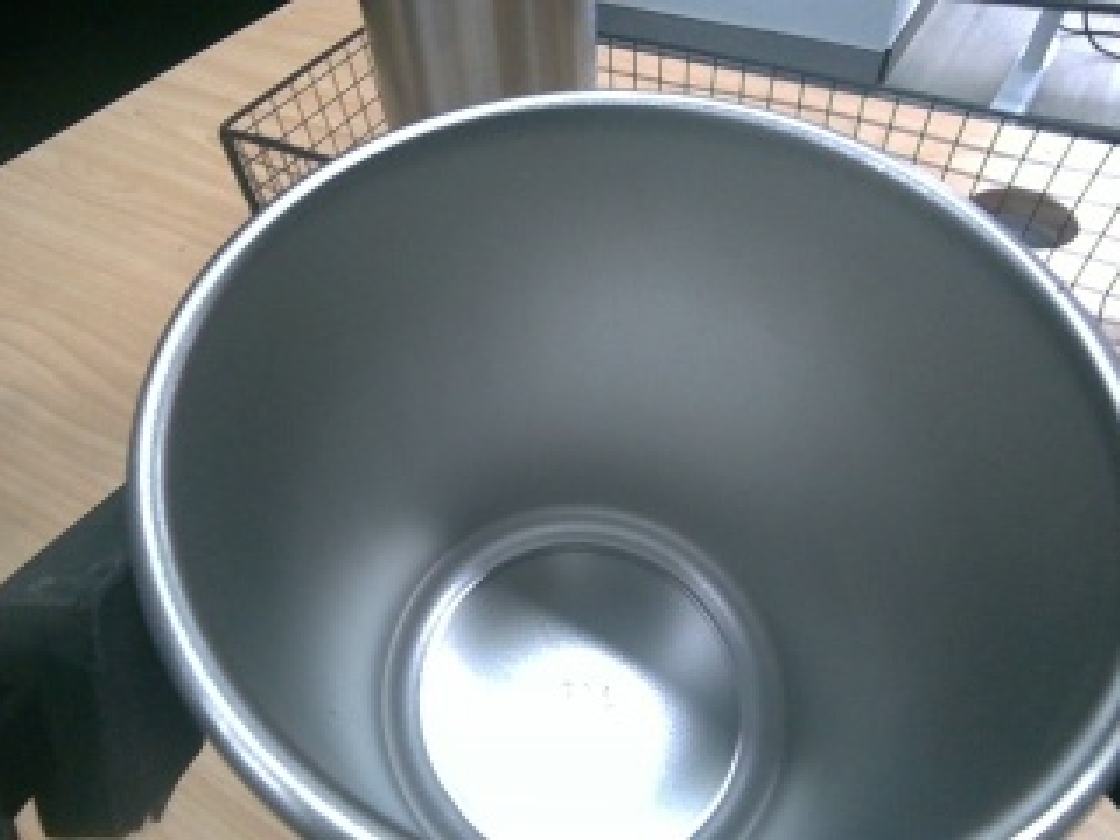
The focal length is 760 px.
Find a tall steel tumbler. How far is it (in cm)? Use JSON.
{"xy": [463, 50], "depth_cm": 26.2}
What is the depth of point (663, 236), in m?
0.097
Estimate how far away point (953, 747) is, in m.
0.075
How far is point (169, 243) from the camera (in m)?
0.408
